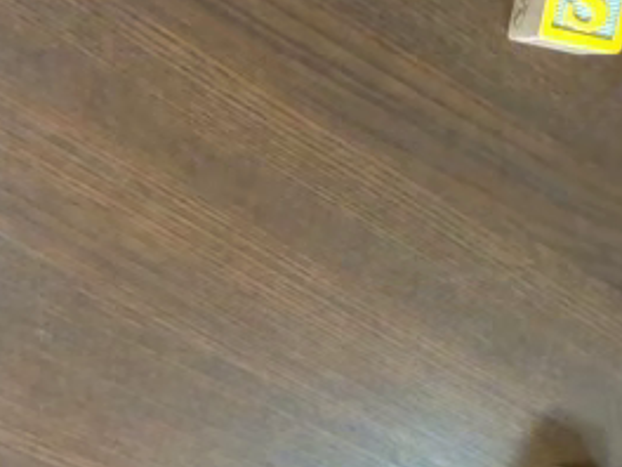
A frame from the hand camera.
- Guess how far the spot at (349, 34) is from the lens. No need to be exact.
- It's about 0.27 m away.
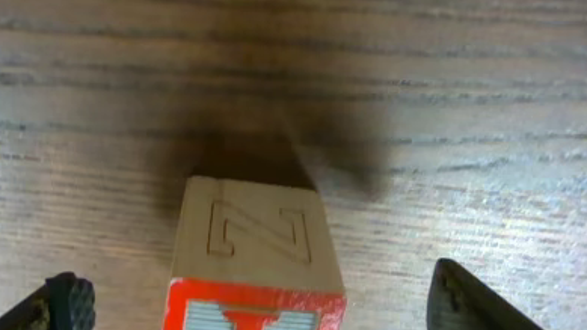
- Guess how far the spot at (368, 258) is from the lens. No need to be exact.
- It's about 0.12 m away.
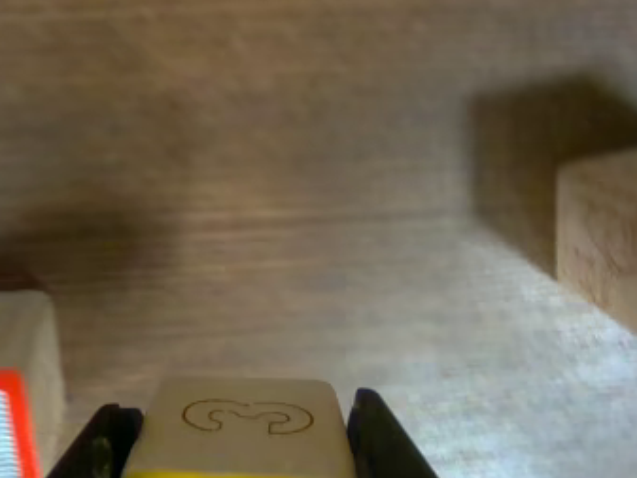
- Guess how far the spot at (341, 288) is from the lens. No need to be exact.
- It's about 0.14 m away.
